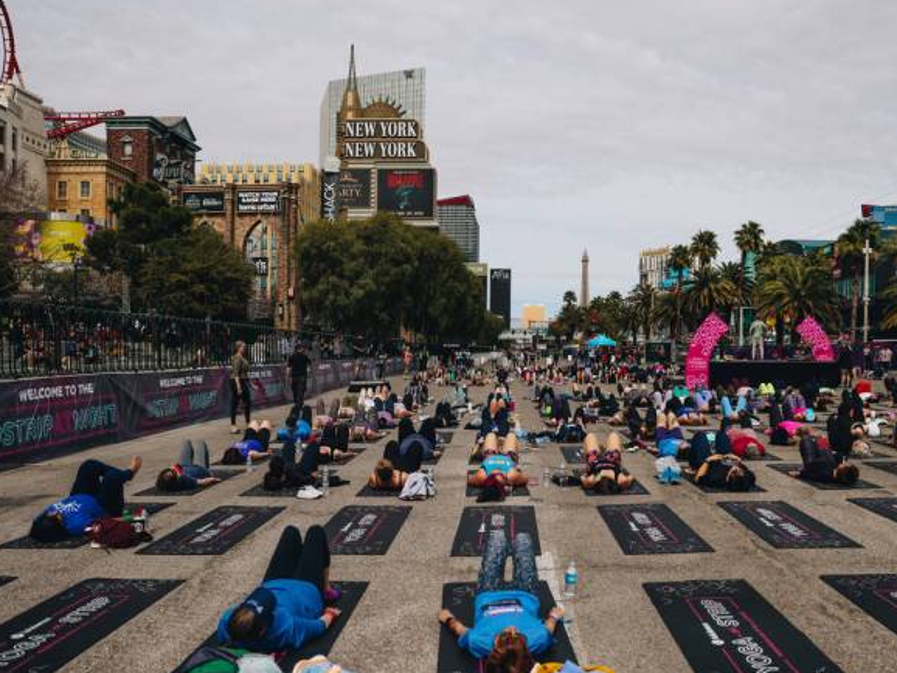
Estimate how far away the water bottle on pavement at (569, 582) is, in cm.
733.2
